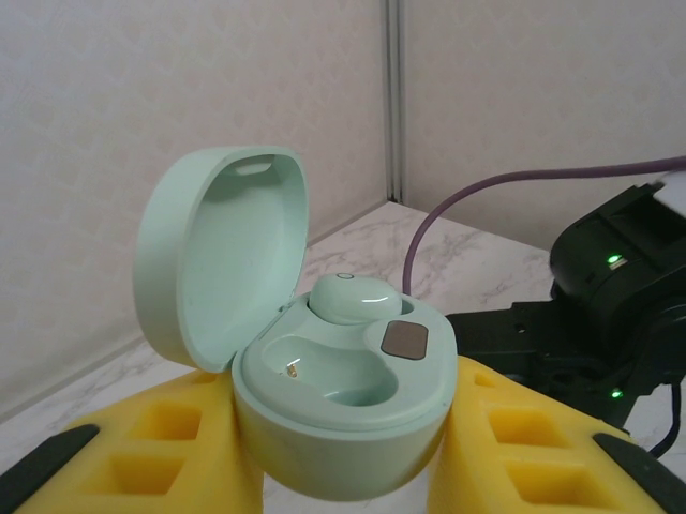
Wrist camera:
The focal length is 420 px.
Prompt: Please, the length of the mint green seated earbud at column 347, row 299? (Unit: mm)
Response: approx. 21 mm

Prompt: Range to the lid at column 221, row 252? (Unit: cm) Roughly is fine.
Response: approx. 8 cm

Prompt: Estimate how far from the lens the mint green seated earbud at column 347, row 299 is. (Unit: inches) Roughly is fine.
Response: approx. 4 in

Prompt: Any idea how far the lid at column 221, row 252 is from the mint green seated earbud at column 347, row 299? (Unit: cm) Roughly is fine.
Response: approx. 3 cm

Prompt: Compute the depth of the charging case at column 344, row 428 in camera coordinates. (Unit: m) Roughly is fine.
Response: approx. 0.06 m

